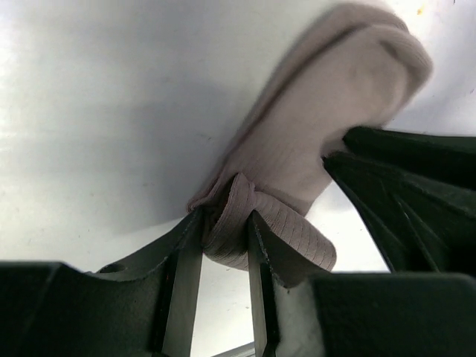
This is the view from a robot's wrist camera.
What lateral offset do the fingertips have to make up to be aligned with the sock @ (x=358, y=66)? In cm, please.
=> 6.4 centimetres to the right, approximately.
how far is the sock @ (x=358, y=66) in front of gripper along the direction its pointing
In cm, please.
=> 5.1 centimetres from the fingertips.
